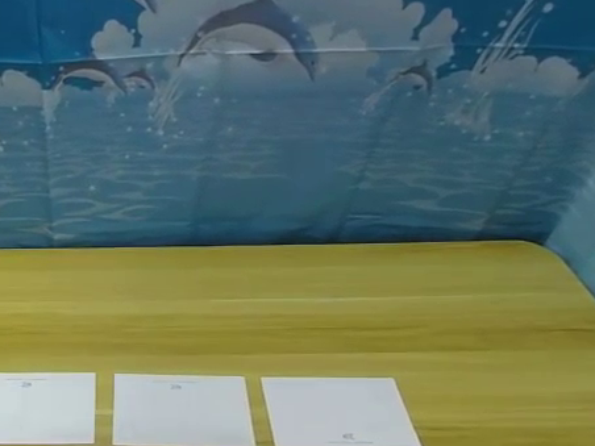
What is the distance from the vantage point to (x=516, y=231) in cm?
99.5

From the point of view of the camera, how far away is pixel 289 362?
0.747 m

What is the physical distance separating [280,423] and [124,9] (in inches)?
19.47

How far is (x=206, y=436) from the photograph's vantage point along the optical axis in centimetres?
63.9

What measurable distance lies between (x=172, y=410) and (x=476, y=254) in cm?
50.4

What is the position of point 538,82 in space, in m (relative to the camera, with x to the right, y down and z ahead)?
(0.254, -0.173, 0.822)

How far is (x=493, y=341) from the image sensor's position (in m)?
0.836

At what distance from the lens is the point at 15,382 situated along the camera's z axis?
2.068 ft

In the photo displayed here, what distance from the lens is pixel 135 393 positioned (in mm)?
660

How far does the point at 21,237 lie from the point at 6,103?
0.760 feet

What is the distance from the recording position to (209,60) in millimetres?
692

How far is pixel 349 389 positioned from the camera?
72.9 cm

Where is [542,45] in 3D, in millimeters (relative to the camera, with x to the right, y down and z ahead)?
(249, -212, 795)

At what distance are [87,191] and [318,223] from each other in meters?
0.329

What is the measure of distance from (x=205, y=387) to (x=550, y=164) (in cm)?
54.0

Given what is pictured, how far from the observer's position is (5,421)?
58.9 cm

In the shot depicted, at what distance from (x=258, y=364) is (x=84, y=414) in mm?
210

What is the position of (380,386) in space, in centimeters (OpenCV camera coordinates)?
(8.4, 19.7, 74.2)
